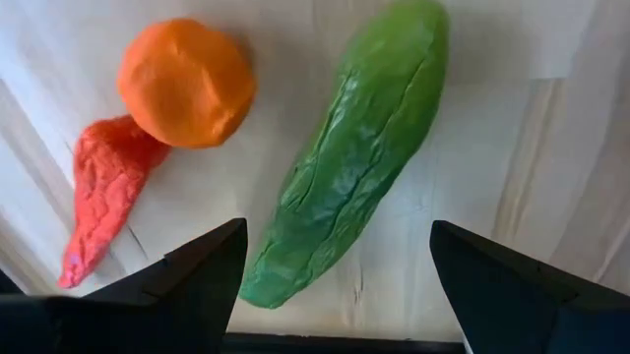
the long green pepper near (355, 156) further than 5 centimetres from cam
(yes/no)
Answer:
Yes
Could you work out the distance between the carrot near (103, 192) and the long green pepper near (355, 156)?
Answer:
10.5 centimetres
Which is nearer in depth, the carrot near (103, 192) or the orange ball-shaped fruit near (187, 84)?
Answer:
The orange ball-shaped fruit
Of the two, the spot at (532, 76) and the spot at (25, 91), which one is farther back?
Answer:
The spot at (25, 91)
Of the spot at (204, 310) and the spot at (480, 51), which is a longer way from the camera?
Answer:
The spot at (480, 51)
